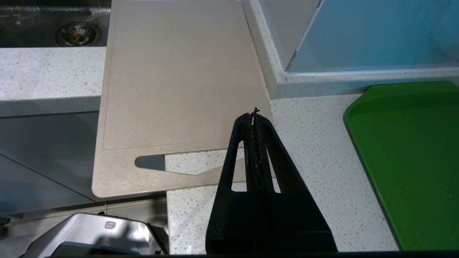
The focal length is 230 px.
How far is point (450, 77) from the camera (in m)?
0.41
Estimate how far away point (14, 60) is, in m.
0.33
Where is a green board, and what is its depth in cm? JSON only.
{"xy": [402, 117], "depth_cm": 40.0}
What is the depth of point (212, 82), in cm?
36.5
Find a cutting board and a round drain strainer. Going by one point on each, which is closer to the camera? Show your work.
Cutting board: pixel (184, 83), depth ≈ 35.4 cm
Round drain strainer: pixel (79, 34), depth ≈ 63.3 cm
Depths: 35.4 < 63.3
Closer to the camera: cutting board
